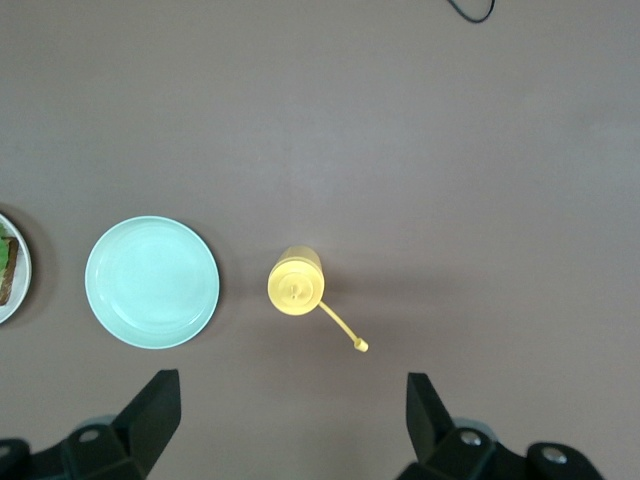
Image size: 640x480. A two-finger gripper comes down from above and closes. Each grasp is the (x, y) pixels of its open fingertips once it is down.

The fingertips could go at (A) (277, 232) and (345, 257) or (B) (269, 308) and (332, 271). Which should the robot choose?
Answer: B

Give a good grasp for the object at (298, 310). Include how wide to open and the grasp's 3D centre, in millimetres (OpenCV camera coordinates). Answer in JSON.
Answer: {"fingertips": [[263, 271], [331, 295]], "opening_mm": 83, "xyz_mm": [-28, 48, 447]}

